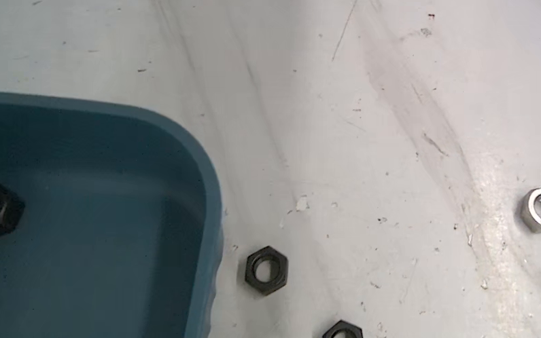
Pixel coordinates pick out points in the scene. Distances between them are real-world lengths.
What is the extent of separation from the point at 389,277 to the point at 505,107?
134 millimetres

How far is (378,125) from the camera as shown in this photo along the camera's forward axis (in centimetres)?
28.0

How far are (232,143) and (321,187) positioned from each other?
0.189 feet

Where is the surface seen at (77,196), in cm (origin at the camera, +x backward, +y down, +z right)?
(-27.6, 1.3, -9.5)

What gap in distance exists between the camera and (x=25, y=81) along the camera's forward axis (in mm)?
305

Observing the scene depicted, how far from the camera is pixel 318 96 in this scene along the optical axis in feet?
0.950

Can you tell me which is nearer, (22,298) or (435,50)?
(22,298)

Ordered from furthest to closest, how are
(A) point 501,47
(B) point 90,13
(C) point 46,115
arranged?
(B) point 90,13, (A) point 501,47, (C) point 46,115

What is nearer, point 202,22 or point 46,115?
point 46,115

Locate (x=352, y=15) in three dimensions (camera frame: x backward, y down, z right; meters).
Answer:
(-0.309, -0.100, 0.058)

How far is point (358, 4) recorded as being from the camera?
312 mm

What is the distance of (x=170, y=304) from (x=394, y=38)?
0.204 m

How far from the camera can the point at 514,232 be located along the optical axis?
0.251 metres

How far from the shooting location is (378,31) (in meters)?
0.304

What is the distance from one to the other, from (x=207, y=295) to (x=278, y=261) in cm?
6.4

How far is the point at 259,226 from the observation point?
0.266m

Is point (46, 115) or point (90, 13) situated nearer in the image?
point (46, 115)

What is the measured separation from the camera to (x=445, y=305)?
24.2 centimetres

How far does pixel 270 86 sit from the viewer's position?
0.294 m

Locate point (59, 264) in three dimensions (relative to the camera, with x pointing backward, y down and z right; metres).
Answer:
(-0.265, 0.044, -0.099)

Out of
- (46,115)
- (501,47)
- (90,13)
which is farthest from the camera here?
(90,13)

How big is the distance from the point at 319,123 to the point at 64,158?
0.442 feet

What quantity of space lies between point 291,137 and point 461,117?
11.1 cm
